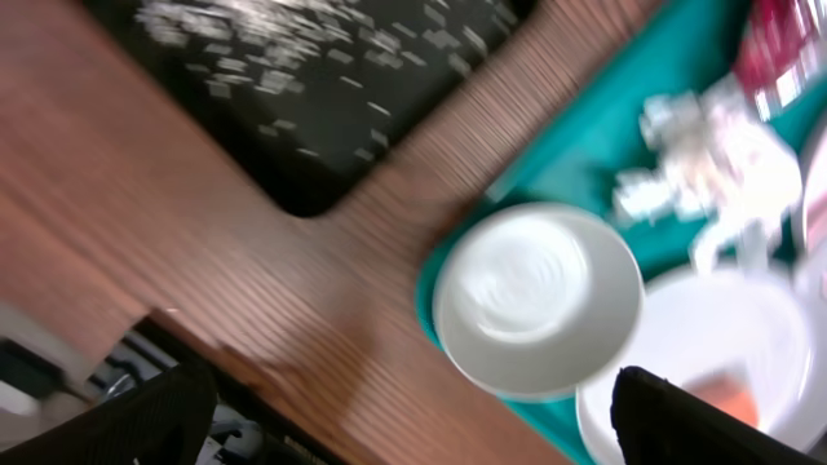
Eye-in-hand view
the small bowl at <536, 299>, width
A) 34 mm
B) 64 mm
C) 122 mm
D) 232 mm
C)
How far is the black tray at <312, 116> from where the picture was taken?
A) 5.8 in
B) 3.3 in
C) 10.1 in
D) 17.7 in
C)
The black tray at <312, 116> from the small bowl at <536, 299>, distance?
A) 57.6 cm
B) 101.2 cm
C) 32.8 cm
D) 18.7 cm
D)
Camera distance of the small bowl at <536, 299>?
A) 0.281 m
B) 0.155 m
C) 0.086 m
A)
